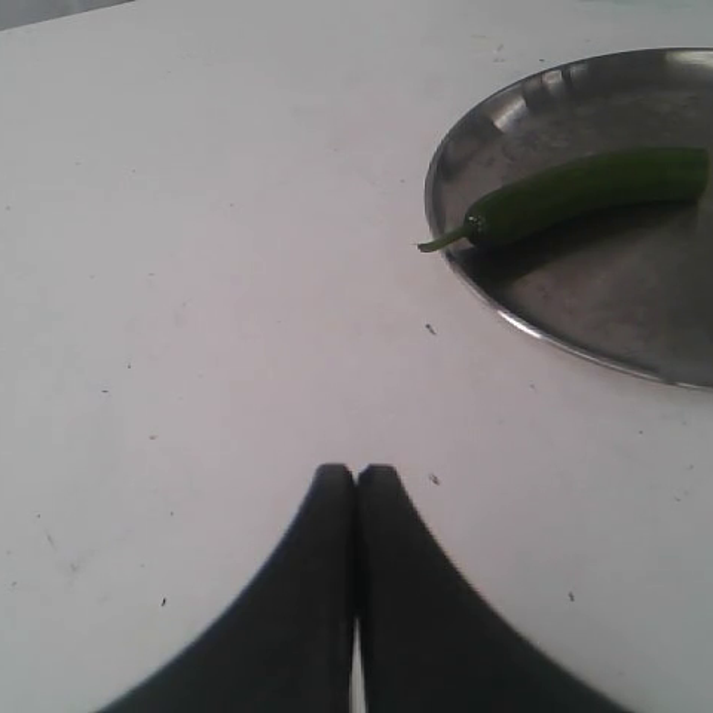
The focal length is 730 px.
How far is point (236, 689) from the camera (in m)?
0.06
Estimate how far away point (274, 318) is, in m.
0.34
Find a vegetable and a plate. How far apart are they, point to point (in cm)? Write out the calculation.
Vegetable: at (587, 184), depth ~ 33.9 cm
Plate: at (706, 297), depth ~ 31.7 cm
Offset in the image plane ~ 6.8 cm
Depth offset = 33.9 - 31.7 = 2.2 cm
Distance = sqrt(offset in the image plane**2 + depth offset**2) = sqrt(6.8**2 + 2.2**2) = 7.1 cm
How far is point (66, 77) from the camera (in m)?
0.56
